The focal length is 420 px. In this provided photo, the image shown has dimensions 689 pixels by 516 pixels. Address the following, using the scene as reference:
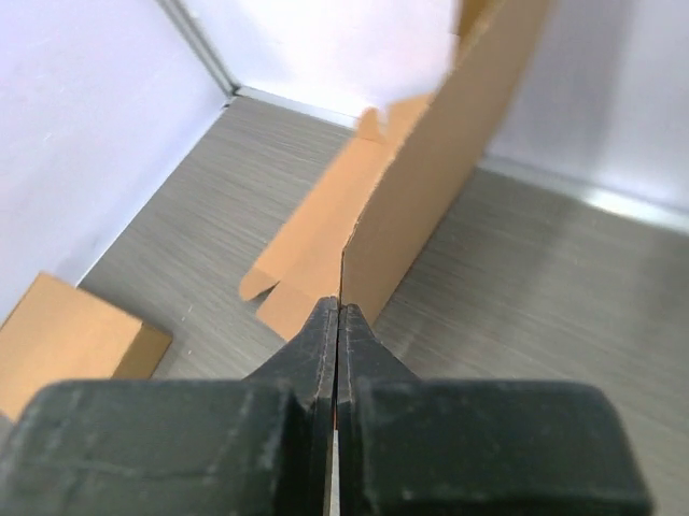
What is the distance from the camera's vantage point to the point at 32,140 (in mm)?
642

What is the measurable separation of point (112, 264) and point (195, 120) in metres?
0.328

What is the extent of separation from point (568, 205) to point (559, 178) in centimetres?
4.2

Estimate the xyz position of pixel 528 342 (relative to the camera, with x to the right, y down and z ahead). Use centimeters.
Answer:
(19.3, 9.0, 44.5)

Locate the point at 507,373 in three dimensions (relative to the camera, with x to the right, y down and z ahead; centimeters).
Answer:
(16.9, 12.1, 43.8)

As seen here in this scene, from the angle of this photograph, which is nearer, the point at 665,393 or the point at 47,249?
the point at 665,393

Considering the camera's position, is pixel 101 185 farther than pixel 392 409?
Yes

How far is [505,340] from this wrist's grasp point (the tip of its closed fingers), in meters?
0.358

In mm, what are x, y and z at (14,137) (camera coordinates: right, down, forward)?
(-495, -180, 623)

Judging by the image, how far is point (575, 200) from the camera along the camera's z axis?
497mm

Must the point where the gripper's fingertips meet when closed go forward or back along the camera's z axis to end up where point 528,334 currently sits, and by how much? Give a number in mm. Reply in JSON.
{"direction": "forward", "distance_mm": 299}

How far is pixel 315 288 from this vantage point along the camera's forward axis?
55.9 centimetres

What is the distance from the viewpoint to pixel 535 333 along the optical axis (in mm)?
447

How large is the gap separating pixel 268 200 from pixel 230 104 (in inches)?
10.71

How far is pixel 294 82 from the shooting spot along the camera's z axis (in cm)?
72.4

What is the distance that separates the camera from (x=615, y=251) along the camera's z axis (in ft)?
1.501

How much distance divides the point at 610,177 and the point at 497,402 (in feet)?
1.830

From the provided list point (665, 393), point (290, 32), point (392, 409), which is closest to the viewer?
point (392, 409)

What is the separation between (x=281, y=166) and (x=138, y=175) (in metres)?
0.308

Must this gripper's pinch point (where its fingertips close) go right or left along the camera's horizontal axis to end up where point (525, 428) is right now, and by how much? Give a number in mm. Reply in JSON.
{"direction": "right", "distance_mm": 17}

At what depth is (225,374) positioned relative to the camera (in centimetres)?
54.5

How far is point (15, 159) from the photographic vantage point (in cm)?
63.5

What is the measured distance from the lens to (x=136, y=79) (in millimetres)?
722

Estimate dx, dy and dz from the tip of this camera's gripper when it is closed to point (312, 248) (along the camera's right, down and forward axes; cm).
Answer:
(-4.4, -3.0, 44.0)

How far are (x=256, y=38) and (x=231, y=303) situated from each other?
1.408 ft

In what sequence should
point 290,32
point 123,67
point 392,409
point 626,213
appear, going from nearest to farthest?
point 392,409
point 626,213
point 290,32
point 123,67

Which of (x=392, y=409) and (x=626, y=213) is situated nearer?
(x=392, y=409)
